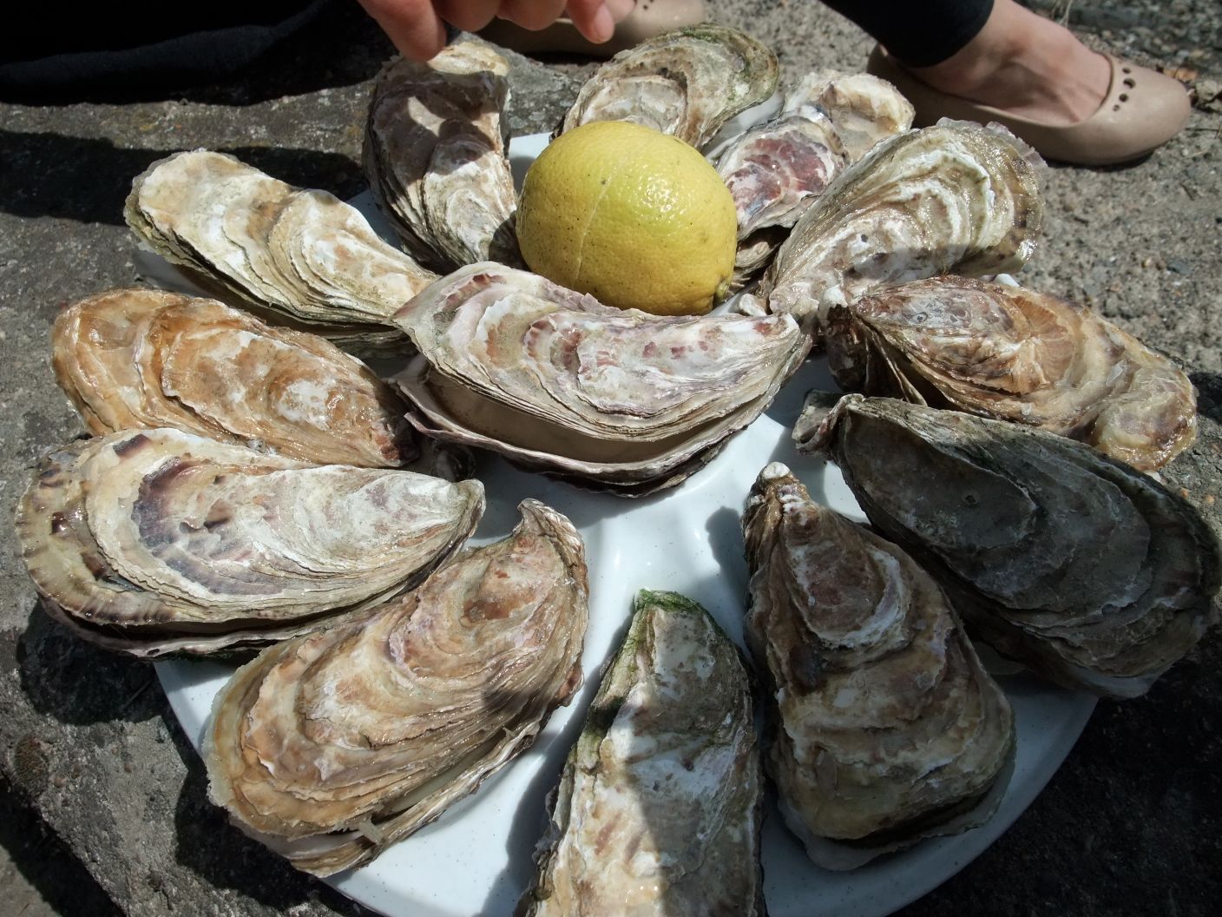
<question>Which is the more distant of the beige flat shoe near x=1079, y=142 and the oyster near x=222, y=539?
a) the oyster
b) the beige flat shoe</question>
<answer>b</answer>
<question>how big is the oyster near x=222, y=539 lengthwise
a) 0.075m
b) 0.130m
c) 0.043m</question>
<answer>b</answer>
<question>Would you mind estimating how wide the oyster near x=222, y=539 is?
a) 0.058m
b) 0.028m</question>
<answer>a</answer>
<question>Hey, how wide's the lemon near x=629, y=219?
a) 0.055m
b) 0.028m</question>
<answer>a</answer>
